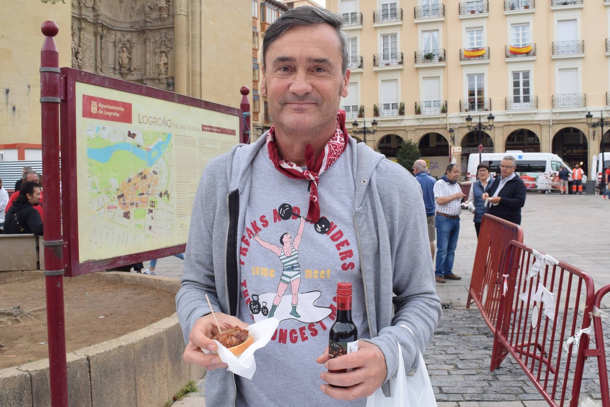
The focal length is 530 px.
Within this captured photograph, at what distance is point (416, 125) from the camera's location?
39.4 m

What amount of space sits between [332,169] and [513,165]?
694 cm

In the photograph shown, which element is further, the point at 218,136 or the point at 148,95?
the point at 218,136

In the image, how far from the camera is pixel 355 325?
56.7 inches

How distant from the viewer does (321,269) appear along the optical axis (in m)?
1.45

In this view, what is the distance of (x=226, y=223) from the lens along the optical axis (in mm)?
1557

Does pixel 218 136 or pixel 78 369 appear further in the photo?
pixel 218 136

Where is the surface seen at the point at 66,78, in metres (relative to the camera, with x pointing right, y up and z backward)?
(-1.32, 0.69, -2.98)

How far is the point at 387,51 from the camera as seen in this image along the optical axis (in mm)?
40424

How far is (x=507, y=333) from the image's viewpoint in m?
4.18

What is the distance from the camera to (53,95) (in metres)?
2.60

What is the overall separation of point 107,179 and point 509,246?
3396 millimetres

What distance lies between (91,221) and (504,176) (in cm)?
619

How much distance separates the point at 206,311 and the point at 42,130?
1.41 m

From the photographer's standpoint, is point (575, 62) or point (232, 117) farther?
point (575, 62)

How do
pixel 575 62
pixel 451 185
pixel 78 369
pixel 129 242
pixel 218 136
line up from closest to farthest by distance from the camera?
pixel 78 369 → pixel 129 242 → pixel 218 136 → pixel 451 185 → pixel 575 62

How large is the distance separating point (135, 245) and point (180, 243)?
2.00 feet

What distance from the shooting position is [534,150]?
126ft

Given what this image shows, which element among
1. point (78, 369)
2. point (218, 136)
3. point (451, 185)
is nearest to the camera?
point (78, 369)

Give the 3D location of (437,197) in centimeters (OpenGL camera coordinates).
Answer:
(213, 10, -831)

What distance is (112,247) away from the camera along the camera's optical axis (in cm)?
355

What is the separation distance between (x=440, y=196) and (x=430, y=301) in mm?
7010

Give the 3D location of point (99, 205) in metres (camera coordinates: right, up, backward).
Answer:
(-1.31, -0.01, -3.43)
